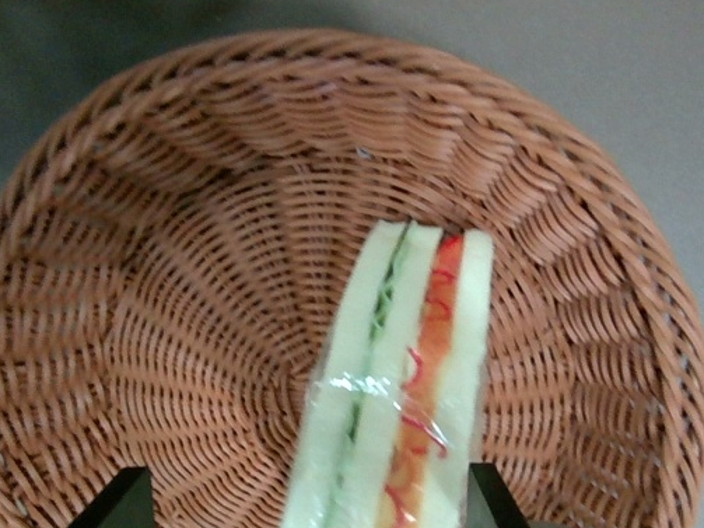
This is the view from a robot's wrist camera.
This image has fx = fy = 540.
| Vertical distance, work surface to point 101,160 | 2 in. |
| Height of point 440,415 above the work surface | 3 in. |
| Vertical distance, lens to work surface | 10 in. |
